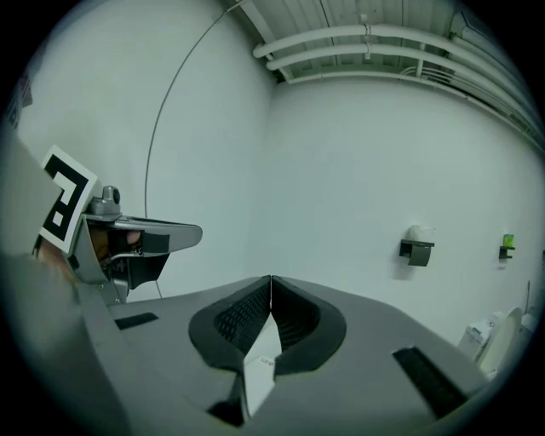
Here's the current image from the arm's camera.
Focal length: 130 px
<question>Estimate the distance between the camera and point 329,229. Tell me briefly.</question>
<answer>Around 75.6 cm.</answer>
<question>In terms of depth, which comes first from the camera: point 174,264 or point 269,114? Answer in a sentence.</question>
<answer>I'd say point 174,264.</answer>
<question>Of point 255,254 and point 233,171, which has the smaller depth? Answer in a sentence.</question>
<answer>Point 233,171 is closest.</answer>
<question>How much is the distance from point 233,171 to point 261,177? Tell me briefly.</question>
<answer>Roughly 27.2 cm in a straight line.</answer>
